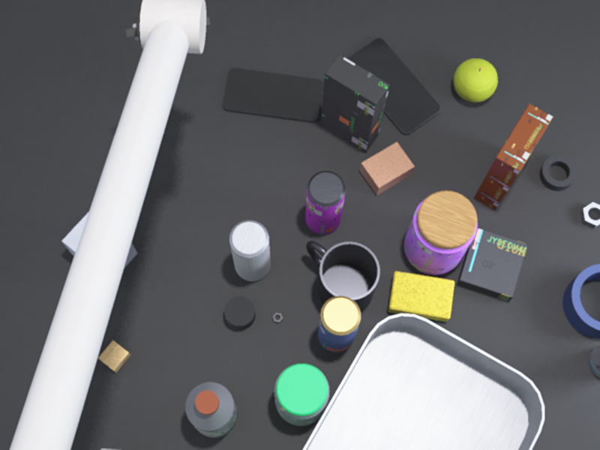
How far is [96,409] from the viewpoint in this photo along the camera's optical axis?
1339 mm

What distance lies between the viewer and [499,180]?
133.9 cm

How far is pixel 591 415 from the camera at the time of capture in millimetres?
1344

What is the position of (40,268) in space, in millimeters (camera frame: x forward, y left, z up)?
(1402, 382, -64)

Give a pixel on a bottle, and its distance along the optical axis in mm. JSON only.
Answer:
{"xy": [211, 409], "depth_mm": 1205}

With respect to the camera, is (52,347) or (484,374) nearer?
(52,347)

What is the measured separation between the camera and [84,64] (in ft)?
4.941

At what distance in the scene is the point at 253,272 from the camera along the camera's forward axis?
1349 mm

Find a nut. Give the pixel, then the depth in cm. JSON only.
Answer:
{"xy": [586, 217], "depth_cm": 141.7}

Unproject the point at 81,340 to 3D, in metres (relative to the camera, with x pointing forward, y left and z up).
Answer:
(0.763, 0.176, -0.092)

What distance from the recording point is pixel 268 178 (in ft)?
4.754

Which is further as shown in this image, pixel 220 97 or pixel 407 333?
pixel 220 97

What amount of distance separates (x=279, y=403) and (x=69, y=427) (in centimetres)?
55.3

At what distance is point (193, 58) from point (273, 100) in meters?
0.149

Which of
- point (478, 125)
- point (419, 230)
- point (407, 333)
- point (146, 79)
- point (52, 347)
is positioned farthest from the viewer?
point (478, 125)

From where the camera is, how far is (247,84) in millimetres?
1489

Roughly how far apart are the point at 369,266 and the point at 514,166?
0.247 metres

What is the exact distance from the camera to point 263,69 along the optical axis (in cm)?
150.6

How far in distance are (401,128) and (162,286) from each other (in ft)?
1.436
